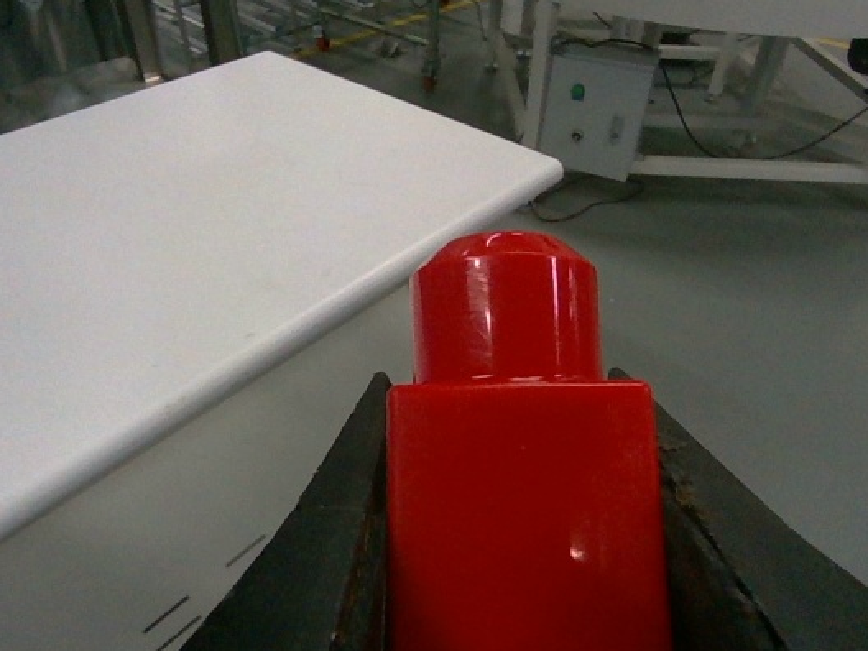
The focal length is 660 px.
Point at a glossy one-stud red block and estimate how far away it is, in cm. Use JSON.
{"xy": [521, 500], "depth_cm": 7.2}
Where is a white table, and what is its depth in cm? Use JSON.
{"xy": [127, 240], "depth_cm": 56.1}
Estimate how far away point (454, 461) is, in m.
0.07
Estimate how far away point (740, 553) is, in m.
0.07
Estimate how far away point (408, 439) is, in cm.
7.4
